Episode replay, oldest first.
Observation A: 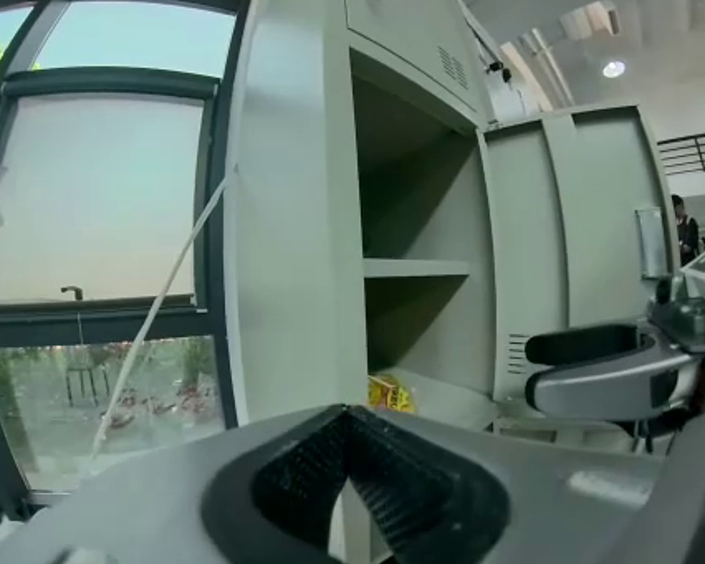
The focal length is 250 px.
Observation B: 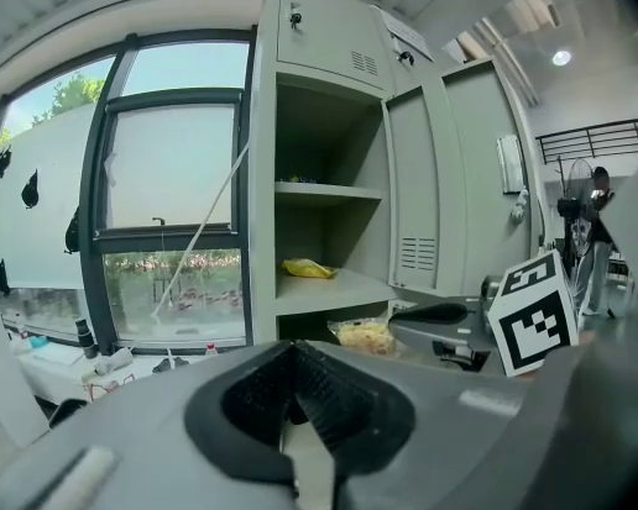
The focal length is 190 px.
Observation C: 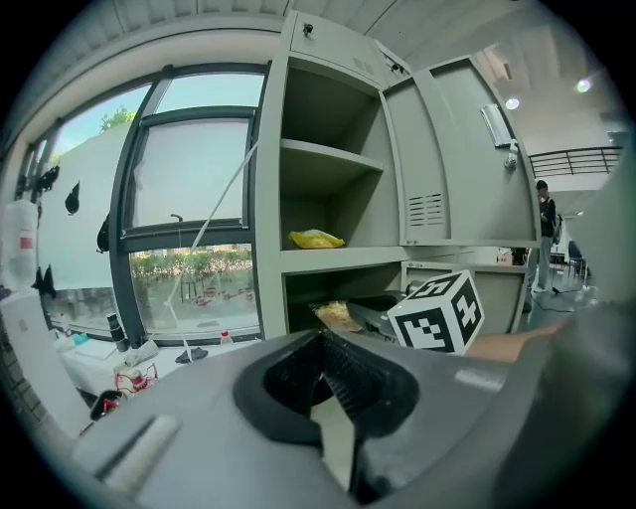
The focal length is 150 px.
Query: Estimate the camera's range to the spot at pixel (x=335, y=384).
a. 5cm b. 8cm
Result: b
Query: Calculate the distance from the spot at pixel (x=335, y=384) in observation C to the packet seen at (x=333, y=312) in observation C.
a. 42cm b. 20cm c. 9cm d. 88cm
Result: b
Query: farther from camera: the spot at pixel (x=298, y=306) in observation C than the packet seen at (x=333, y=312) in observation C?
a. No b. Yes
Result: b
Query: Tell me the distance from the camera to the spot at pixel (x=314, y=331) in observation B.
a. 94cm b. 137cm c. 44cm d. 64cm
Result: d
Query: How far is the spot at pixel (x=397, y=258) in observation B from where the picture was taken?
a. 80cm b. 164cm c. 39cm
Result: c
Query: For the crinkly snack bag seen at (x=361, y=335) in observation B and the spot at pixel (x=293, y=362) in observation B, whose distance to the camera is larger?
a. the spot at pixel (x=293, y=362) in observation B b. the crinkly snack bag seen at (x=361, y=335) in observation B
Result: b
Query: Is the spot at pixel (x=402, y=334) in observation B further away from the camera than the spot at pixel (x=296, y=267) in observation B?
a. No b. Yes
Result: a
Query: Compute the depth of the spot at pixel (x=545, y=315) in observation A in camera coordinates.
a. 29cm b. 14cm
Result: a
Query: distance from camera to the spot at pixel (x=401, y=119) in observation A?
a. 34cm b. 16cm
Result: a
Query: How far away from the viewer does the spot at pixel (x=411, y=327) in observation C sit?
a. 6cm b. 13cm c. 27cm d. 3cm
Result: b
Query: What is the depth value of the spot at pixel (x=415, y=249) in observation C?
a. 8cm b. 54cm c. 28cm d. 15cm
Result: c
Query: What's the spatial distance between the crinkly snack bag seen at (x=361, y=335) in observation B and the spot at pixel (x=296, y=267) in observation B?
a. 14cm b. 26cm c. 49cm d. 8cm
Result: b
